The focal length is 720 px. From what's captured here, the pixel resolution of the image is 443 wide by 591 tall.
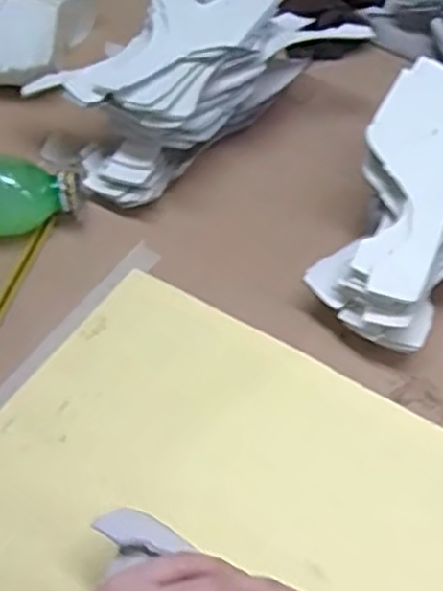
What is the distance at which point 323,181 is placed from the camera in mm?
624

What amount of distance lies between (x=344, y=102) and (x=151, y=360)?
34.5 centimetres

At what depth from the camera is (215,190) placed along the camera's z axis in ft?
2.002

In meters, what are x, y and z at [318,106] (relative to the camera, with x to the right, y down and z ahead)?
(0.094, -0.178, 0.696)

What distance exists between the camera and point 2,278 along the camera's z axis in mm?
547

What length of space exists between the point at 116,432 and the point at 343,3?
489 millimetres

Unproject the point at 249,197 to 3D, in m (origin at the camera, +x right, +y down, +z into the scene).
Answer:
(0.025, -0.080, 0.607)

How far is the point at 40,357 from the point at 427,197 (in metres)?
0.296

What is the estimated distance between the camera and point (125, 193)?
0.586m

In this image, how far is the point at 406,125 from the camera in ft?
1.754

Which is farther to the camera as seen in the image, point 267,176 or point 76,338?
point 267,176

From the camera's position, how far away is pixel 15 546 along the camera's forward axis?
0.438 meters

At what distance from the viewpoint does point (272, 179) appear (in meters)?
0.622

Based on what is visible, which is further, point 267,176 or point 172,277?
point 267,176

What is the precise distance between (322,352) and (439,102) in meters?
0.209

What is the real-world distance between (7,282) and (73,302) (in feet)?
0.164

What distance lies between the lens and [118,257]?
1.869 feet

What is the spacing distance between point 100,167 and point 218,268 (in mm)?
130

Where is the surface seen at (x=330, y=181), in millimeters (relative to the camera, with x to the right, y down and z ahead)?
(95, -97, 626)

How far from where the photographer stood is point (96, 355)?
514mm
